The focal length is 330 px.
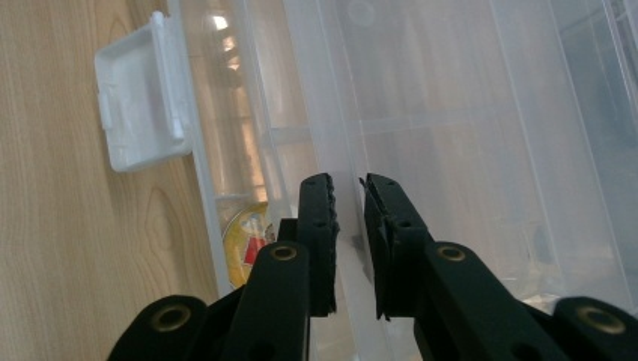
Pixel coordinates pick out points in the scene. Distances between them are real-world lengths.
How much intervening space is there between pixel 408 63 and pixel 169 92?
0.136 meters

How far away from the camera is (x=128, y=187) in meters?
0.223

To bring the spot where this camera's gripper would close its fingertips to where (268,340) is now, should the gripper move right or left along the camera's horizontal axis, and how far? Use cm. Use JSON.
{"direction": "left", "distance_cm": 1.7}

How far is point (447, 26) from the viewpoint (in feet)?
0.684

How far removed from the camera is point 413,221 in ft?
0.265

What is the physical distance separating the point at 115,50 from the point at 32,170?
10.1cm

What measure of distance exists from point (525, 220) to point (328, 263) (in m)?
0.184

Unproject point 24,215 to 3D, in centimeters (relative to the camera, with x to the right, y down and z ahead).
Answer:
(-18.1, 2.2, 20.0)

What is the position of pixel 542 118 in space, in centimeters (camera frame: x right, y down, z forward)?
(15.4, -4.3, 22.4)

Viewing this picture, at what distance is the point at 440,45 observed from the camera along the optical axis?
20.6 centimetres

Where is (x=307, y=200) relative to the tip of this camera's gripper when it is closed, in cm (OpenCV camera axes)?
(-1.2, -0.1, -1.9)

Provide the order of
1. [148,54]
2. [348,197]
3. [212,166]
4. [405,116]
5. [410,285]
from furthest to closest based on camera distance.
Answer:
[212,166] → [405,116] → [148,54] → [348,197] → [410,285]

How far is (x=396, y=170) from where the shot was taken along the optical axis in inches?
7.66

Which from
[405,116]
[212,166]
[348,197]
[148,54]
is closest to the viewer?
[348,197]

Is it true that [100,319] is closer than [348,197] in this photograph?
No

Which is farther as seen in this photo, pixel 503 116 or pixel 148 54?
pixel 503 116

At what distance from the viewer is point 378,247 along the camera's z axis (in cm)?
8.6

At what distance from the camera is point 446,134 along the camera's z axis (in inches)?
8.11

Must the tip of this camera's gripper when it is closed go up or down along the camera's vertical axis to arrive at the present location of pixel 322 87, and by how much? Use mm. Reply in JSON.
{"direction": "up", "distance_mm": 48}

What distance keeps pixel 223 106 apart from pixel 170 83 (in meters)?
0.106

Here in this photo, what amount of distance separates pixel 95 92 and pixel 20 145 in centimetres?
5.5

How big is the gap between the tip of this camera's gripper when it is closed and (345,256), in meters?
0.023

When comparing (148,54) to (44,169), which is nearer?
(148,54)

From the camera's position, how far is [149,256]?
0.222m

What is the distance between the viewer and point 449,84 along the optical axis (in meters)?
0.206

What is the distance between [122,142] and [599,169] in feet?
1.007

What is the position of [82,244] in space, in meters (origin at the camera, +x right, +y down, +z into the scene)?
(-0.152, 0.041, 0.209)
